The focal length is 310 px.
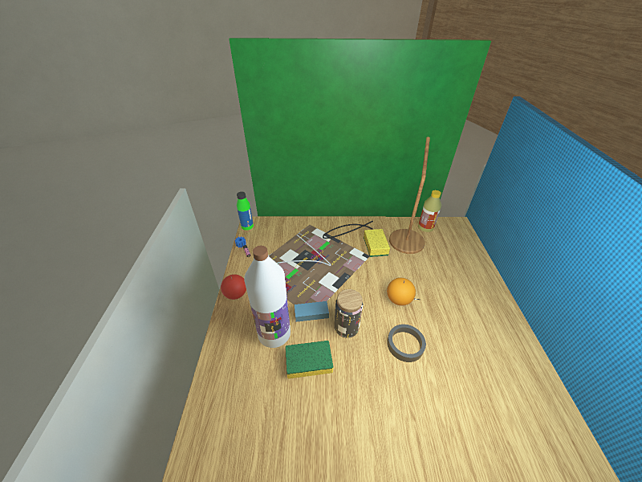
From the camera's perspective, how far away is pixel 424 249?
1.087 metres

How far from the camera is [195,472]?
1.998 feet

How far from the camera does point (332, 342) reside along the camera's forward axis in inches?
32.24

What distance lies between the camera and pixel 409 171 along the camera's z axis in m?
1.436

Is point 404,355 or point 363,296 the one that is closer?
point 404,355

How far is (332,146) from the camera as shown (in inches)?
53.19

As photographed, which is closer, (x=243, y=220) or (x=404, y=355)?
(x=404, y=355)

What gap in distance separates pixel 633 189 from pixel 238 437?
92.1cm

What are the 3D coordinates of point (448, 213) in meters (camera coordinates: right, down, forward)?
(1.013, -0.221, 2.457)

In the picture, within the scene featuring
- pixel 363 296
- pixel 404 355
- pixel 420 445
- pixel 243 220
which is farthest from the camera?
pixel 243 220

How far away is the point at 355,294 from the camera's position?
0.774m

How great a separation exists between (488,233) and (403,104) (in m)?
0.599

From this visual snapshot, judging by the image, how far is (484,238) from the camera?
109.7cm

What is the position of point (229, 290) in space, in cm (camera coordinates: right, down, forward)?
(-26.1, 14.0, 87.5)

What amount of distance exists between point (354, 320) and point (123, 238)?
208.6 centimetres

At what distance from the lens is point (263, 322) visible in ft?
2.392

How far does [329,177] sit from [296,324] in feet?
2.647

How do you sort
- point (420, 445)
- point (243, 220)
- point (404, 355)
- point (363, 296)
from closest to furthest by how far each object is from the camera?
1. point (420, 445)
2. point (404, 355)
3. point (363, 296)
4. point (243, 220)

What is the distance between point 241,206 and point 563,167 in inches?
36.65

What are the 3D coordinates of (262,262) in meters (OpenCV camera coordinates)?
(-0.121, 0.044, 0.632)

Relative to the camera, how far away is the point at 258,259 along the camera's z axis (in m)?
0.625

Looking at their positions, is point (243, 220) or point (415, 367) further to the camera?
point (243, 220)

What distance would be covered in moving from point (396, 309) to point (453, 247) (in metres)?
0.367
